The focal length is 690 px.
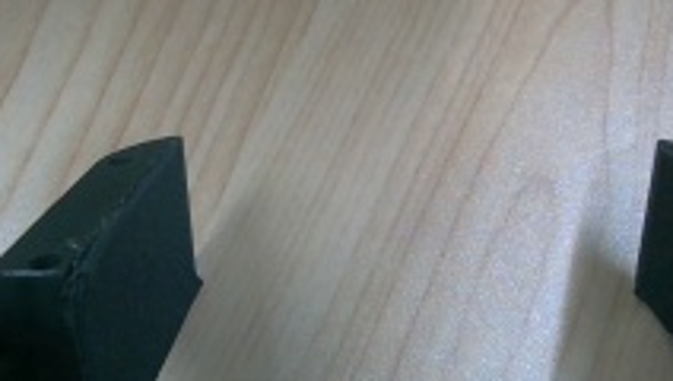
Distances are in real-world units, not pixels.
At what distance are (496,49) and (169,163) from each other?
0.067m

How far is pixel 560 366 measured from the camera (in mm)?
98

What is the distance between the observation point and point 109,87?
0.397 ft

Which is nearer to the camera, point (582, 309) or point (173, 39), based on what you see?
point (582, 309)

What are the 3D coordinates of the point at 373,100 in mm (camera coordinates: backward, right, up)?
(-119, 6, 16)

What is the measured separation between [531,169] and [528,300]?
2.2cm

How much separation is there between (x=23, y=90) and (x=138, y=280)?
62 mm

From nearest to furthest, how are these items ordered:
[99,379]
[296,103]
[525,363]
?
[99,379] < [525,363] < [296,103]

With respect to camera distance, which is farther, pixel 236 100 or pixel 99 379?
pixel 236 100

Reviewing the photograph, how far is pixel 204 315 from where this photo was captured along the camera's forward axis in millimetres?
103

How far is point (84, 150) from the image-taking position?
0.115 m

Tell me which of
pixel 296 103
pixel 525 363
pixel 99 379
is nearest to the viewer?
pixel 99 379

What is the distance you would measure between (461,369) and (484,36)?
0.061 metres

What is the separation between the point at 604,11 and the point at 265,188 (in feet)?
0.238

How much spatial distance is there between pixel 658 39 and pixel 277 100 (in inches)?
2.79

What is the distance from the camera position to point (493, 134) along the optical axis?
4.55 inches

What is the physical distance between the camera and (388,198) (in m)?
0.110

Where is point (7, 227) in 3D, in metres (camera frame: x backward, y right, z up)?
(-0.110, -0.051, -0.006)

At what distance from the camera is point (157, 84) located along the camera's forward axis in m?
0.121

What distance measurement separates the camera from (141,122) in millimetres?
118

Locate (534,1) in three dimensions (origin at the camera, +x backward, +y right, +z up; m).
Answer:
(-0.128, 0.038, 0.036)

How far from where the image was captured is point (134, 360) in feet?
0.250

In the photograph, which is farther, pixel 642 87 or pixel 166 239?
pixel 642 87
